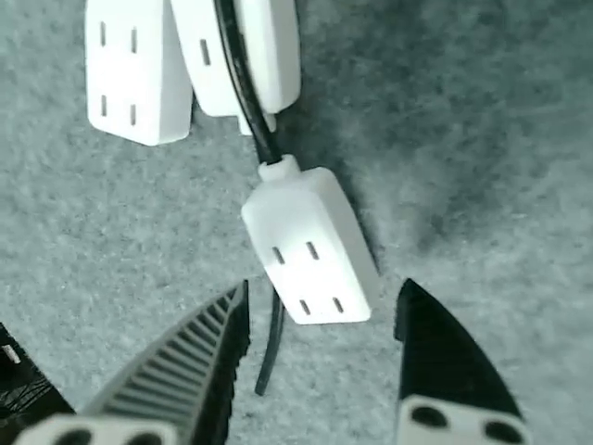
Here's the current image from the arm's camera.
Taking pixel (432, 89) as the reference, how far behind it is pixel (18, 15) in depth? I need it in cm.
5.3
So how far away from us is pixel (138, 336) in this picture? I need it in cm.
22.6
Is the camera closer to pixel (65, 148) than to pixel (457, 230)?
no
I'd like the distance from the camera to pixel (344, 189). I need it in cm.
14.0
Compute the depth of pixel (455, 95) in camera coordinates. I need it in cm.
11.5
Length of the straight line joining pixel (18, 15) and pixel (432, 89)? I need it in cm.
16.8
